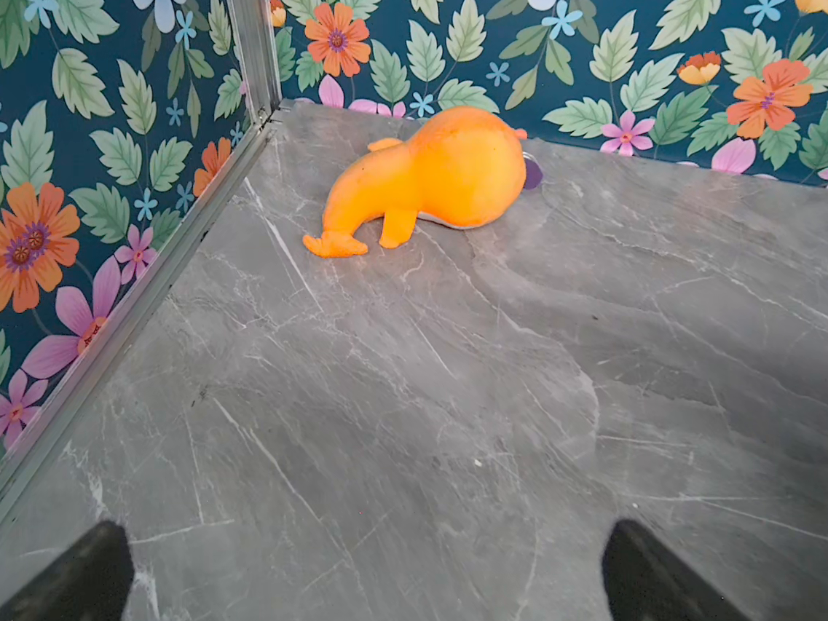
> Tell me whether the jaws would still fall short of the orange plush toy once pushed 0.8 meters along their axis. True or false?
false
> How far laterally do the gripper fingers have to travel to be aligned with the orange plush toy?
My estimate is 0.068 meters to the right.
